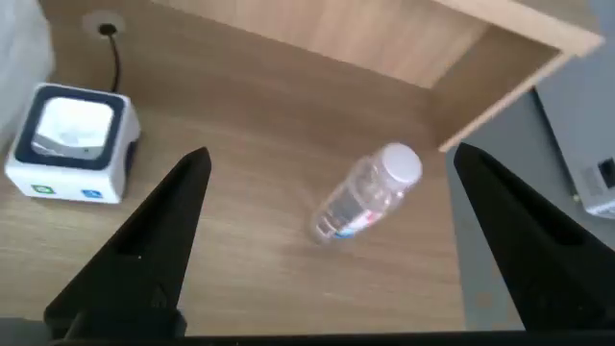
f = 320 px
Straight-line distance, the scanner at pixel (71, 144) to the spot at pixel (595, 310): 398 mm.
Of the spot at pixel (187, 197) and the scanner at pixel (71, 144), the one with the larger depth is the scanner at pixel (71, 144).
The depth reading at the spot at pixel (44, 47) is 367 mm.
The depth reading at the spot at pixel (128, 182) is 381 mm.
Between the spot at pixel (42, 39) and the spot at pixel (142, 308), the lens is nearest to the spot at pixel (142, 308).
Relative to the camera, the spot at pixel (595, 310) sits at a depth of 63 mm.
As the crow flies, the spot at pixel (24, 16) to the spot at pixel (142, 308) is 431 mm.
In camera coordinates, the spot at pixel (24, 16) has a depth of 336 mm.
